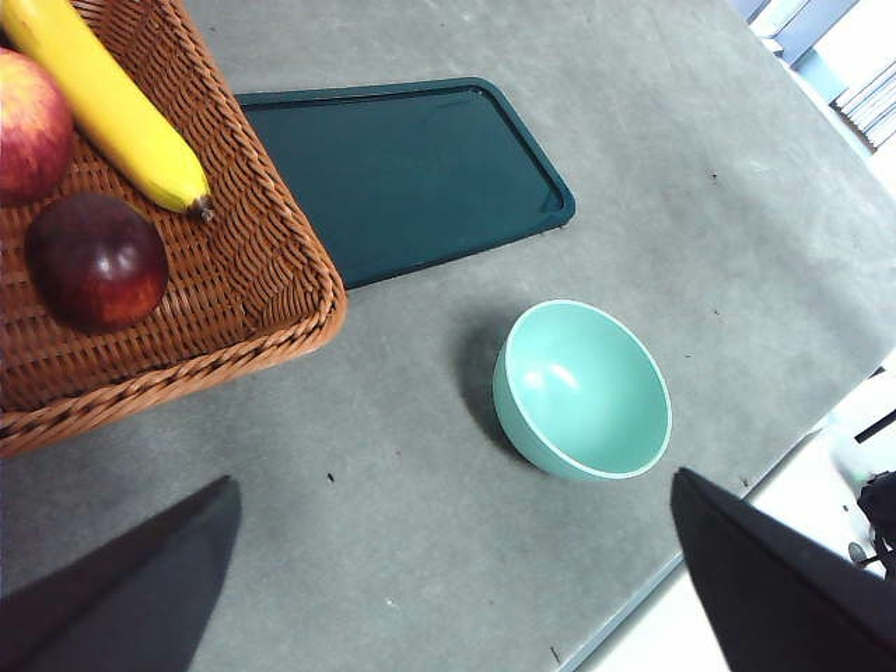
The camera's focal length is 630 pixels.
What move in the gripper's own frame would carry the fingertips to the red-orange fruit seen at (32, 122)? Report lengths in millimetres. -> 200 millimetres left; 61 millimetres up; 208 millimetres forward
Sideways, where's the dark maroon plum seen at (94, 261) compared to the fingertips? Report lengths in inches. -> 6.3 inches left
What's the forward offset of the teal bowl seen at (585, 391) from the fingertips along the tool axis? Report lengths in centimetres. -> around 30.1 centimetres
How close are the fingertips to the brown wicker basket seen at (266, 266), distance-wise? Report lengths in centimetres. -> around 26.4 centimetres
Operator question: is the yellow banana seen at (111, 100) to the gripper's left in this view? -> yes
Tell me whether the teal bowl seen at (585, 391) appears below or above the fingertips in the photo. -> above
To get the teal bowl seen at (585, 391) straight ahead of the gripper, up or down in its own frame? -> down
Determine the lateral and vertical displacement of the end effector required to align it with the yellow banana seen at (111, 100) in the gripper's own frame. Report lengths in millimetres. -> 188 millimetres left; 70 millimetres up
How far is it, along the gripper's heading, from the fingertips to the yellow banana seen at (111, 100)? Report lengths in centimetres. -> around 26.1 centimetres
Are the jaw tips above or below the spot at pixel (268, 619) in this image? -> above
